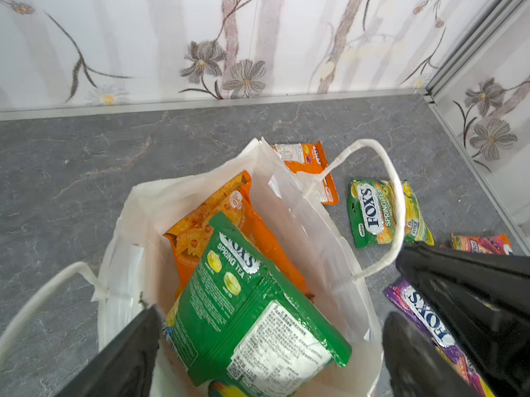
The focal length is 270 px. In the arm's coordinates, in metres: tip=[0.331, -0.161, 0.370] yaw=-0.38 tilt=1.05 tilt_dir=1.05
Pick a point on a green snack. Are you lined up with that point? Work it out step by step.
Green snack: at (247, 334)
Going straight down, the gripper lands at: (222, 343)
Error right in the picture ~ 0.018 m
Error up in the picture ~ 0.005 m
Picture right, in the arm's axes = (cos(yaw), sin(yaw)) = (cos(-0.38), sin(-0.38)) = (0.929, -0.371)
Picture up, in the arm's axes = (-sin(yaw), cos(yaw)) = (0.371, 0.929)
Move = error right * picture right + error up * picture up = 0.018 * (0.929, -0.371) + 0.005 * (0.371, 0.929) = (0.019, -0.002) m
New position = tip + move = (0.331, -0.161) + (0.019, -0.002) = (0.350, -0.163) m
Distance to move = sqrt(0.019**2 + (-0.002)**2) = 0.019 m
Lined up (within 0.02 m)? 0.019 < 0.02, so yes
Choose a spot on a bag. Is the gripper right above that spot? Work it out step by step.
Bag: at (137, 275)
Going straight down, the gripper lands at: (222, 343)
Error right in the picture ~ -0.066 m
Error up in the picture ~ 0.037 m
Picture right, in the arm's axes = (cos(yaw), sin(yaw)) = (cos(-0.38), sin(-0.38)) = (0.929, -0.371)
Picture up, in the arm's axes = (-sin(yaw), cos(yaw)) = (0.371, 0.929)
Move = error right * picture right + error up * picture up = -0.066 * (0.929, -0.371) + 0.037 * (0.371, 0.929) = (-0.048, 0.059) m
New position = tip + move = (0.331, -0.161) + (-0.048, 0.059) = (0.283, -0.102) m
Distance to move = sqrt((-0.048)**2 + 0.059**2) = 0.076 m
Lined up (within 0.02 m)? 0.076 >= 0.02, so no
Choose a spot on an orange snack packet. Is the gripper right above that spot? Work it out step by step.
Orange snack packet: at (189, 234)
Going straight down, the gripper lands at: (222, 343)
Error right in the picture ~ -0.040 m
Error up in the picture ~ 0.102 m
Picture right, in the arm's axes = (cos(yaw), sin(yaw)) = (cos(-0.38), sin(-0.38)) = (0.929, -0.371)
Picture up, in the arm's axes = (-sin(yaw), cos(yaw)) = (0.371, 0.929)
Move = error right * picture right + error up * picture up = -0.040 * (0.929, -0.371) + 0.102 * (0.371, 0.929) = (0.001, 0.110) m
New position = tip + move = (0.331, -0.161) + (0.001, 0.110) = (0.332, -0.051) m
Distance to move = sqrt(0.001**2 + 0.110**2) = 0.110 m
Lined up (within 0.02 m)? 0.110 >= 0.02, so no
